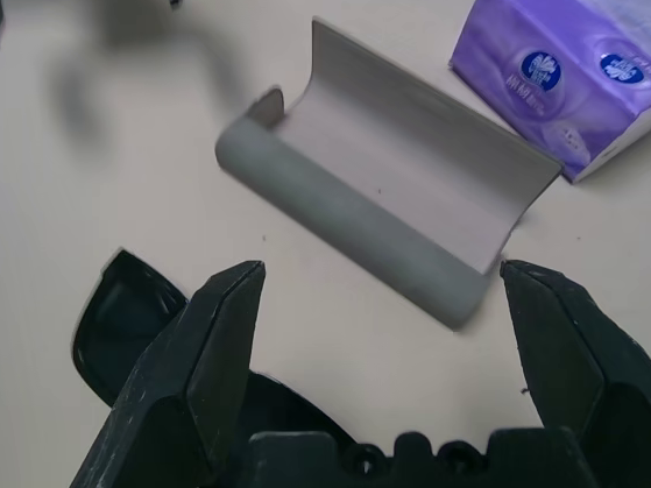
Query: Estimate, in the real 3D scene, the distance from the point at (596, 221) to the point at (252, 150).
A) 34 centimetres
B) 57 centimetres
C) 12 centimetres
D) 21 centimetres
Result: D) 21 centimetres
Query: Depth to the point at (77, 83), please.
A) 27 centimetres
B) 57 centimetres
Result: A) 27 centimetres
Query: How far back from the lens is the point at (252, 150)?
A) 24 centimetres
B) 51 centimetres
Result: A) 24 centimetres
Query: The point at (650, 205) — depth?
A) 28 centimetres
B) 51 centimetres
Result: A) 28 centimetres
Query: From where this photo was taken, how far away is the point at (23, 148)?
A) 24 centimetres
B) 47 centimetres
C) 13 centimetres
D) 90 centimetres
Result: A) 24 centimetres
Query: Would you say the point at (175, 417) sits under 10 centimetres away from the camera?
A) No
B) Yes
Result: B) Yes
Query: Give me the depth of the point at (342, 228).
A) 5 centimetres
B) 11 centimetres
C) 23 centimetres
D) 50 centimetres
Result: C) 23 centimetres
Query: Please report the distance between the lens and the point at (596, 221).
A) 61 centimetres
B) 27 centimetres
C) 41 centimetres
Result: B) 27 centimetres
